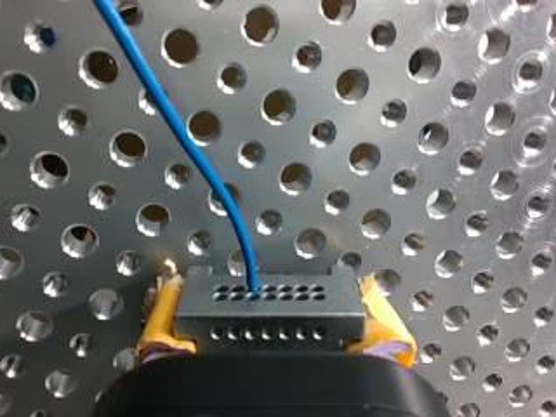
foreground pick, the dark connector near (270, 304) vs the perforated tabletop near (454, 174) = the dark connector
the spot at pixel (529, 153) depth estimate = 156 millimeters
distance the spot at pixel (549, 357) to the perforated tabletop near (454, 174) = 83 millimeters
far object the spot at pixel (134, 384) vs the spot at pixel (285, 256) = the spot at pixel (285, 256)
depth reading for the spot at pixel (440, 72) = 143 millimeters
